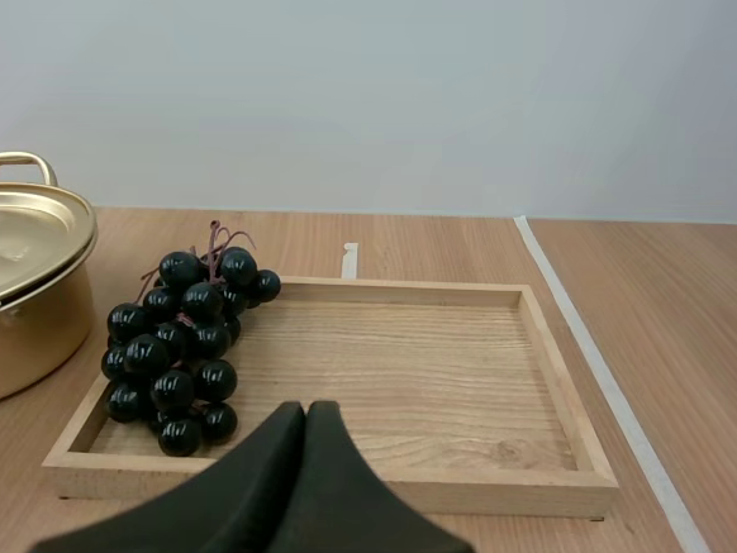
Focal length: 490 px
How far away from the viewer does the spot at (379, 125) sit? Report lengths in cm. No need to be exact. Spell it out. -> forty-four centimetres
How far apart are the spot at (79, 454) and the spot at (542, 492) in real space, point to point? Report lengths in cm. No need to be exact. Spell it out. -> twenty-one centimetres
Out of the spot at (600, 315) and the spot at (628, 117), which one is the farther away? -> the spot at (628, 117)
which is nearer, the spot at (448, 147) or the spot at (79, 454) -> the spot at (79, 454)
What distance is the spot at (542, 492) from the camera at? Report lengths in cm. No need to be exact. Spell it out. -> twenty-two centimetres
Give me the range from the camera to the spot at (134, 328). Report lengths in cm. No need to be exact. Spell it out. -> twenty-five centimetres
